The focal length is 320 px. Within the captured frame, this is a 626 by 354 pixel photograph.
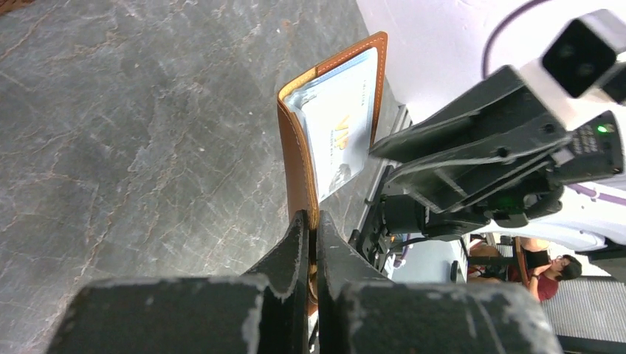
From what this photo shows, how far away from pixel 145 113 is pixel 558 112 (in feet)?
0.97

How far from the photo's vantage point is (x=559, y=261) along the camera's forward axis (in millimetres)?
2922

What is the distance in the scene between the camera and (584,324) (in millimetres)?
3234

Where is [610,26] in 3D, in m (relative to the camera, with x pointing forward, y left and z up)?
(0.198, -0.182, 0.094)

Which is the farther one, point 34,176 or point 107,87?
point 107,87

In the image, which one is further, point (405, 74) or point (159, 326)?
point (405, 74)

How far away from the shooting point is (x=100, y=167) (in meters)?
0.20

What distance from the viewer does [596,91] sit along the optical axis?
0.21 metres

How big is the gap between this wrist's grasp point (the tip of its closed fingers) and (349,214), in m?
0.30

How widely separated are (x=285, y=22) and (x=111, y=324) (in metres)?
0.41

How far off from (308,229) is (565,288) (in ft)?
14.78

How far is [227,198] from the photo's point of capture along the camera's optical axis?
0.28 m

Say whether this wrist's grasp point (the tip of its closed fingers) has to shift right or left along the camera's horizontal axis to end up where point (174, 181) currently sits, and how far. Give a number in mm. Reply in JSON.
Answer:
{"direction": "left", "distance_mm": 106}

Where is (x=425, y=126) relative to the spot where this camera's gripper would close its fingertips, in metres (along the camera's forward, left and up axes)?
(0.068, -0.075, 0.054)

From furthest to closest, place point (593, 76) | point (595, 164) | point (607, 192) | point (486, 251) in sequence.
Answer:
point (486, 251) > point (607, 192) > point (595, 164) > point (593, 76)

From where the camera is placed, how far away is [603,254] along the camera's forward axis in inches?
17.70

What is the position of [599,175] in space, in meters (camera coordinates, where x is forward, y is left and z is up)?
(0.263, -0.234, 0.002)

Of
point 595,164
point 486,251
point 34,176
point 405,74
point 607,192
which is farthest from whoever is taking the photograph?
point 486,251

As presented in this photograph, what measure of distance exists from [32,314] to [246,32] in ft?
0.93

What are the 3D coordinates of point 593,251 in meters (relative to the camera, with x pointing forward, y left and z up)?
(0.454, -0.396, -0.106)

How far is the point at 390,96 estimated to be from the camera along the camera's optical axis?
2.125 feet

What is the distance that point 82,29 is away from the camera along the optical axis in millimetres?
200

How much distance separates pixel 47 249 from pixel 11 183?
0.04m

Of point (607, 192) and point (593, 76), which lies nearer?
point (593, 76)

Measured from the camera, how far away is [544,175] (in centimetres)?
28.6

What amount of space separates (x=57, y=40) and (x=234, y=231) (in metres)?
0.18

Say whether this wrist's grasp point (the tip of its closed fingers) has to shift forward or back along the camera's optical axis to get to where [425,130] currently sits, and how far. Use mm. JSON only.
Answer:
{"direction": "forward", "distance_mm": 68}
